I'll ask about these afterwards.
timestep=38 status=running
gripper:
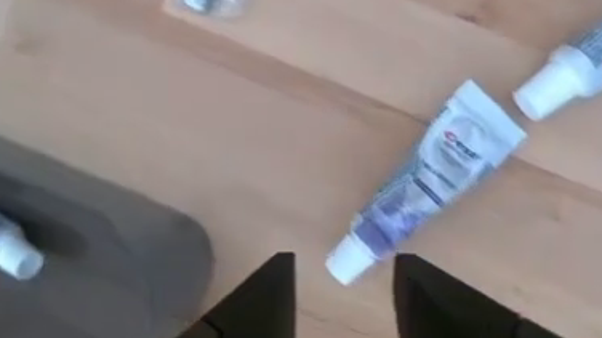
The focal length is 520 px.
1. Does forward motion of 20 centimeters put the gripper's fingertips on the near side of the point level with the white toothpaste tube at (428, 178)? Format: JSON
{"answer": false}
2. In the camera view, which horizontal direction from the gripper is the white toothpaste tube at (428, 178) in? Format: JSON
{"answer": "right"}
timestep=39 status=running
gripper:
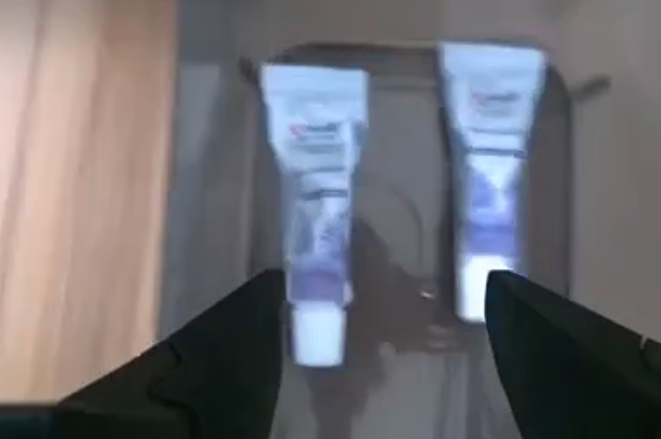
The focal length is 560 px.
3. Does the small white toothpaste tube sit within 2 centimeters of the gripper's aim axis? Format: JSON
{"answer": false}
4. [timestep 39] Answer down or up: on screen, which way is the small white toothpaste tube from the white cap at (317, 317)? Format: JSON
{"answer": "up"}
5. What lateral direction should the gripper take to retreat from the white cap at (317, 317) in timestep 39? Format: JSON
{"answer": "right"}
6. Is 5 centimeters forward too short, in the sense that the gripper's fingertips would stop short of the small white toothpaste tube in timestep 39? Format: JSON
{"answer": true}
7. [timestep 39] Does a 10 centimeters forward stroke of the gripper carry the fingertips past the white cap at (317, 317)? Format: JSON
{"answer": true}
